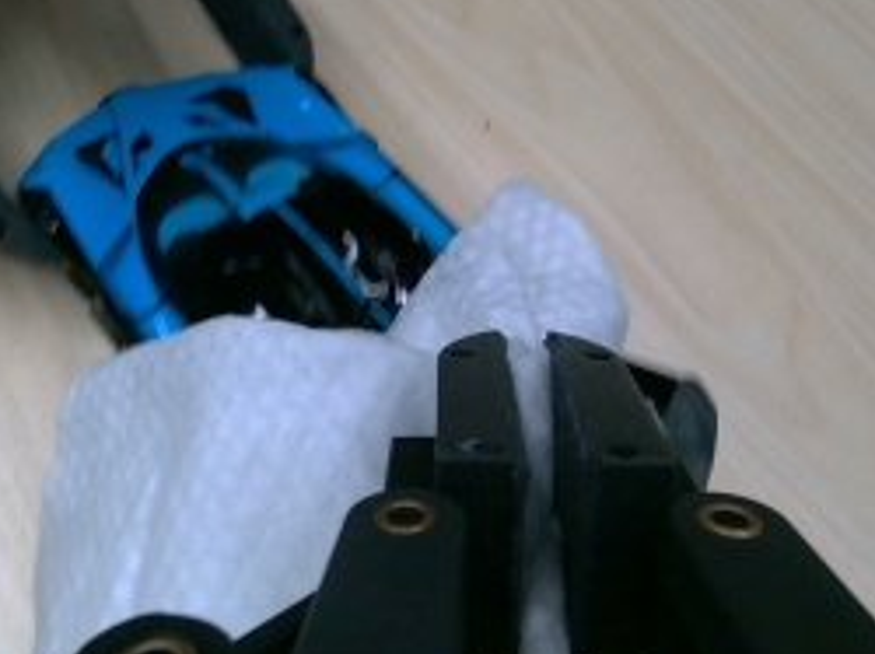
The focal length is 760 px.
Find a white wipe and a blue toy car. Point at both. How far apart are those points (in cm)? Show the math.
White wipe: pixel (232, 424), depth ≈ 9.1 cm
Blue toy car: pixel (222, 204), depth ≈ 14.7 cm
Difference in the image plane ≈ 4.1 cm
Depth difference = 14.7 - 9.1 = 5.6 cm
Distance = √(difference in the image plane² + depth difference²) = √(4.1² + 5.6²) = 6.9 cm
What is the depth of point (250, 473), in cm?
9.0
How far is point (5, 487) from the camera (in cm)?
13.8
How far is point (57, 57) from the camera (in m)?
0.20
